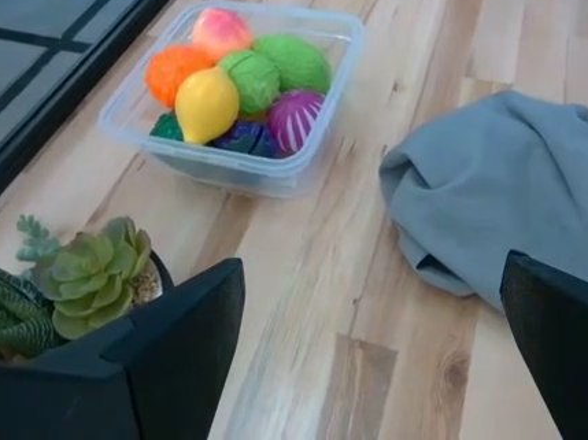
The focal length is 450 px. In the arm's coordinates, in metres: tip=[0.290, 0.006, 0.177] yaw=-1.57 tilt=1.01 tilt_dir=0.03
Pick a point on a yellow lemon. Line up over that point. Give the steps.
Yellow lemon: pixel (207, 96)
Going straight down, the gripper lands at: (364, 426)
Error right in the picture ≈ -0.098 m
Error up in the picture ≈ 0.190 m
Picture right, in the arm's axes = (cos(yaw), sin(yaw)) = (cos(-1.57), sin(-1.57)) = (0.001, -1.000)
Picture up, in the arm's axes = (-sin(yaw), cos(yaw)) = (1.000, 0.001)
Move = error right · picture right + error up · picture up = -0.098 · (0.001, -1.000) + 0.190 · (1.000, 0.001) = (0.190, 0.098) m
New position = tip + move = (0.290, 0.006) + (0.190, 0.098) = (0.480, 0.104) m
Distance to move = √(0.190² + 0.098²) = 0.214 m
Lined up before the move (within 0.02 m)? 0.214 ≥ 0.02, so no
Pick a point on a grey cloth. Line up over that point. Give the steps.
Grey cloth: pixel (539, 178)
Going straight down, the gripper lands at: (364, 426)
Error right in the picture ≈ 0.119 m
Error up in the picture ≈ 0.133 m
Picture right, in the arm's axes = (cos(yaw), sin(yaw)) = (cos(-1.57), sin(-1.57)) = (0.001, -1.000)
Picture up, in the arm's axes = (-sin(yaw), cos(yaw)) = (1.000, 0.001)
Move = error right · picture right + error up · picture up = 0.119 · (0.001, -1.000) + 0.133 · (1.000, 0.001) = (0.133, -0.119) m
New position = tip + move = (0.290, 0.006) + (0.133, -0.119) = (0.423, -0.113) m
Distance to move = √(0.133² + (-0.119)²) = 0.178 m
Lined up before the move (within 0.02 m)? 0.178 ≥ 0.02, so no
